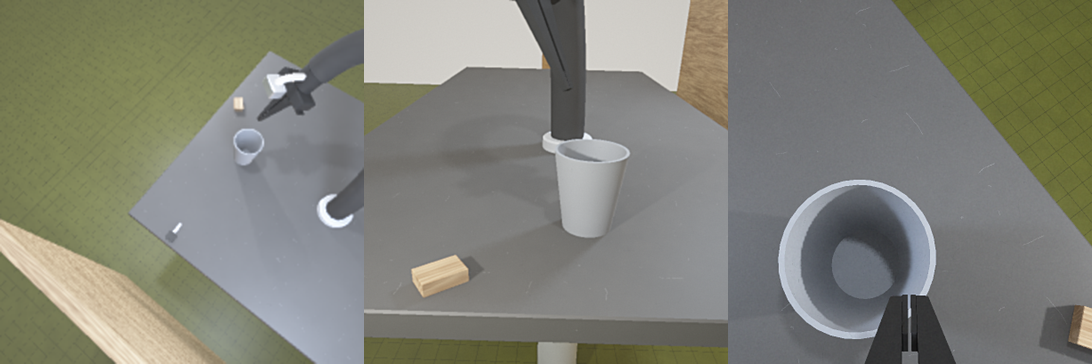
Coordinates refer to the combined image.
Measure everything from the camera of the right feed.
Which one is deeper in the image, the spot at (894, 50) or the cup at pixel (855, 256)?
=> The spot at (894, 50).
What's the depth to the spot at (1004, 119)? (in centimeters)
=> 101.8 centimeters.
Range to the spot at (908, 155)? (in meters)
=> 0.305 meters.
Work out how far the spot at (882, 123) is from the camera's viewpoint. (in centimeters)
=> 31.1 centimeters.
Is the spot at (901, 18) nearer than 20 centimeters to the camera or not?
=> No.
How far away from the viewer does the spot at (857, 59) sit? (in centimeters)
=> 32.6 centimeters.
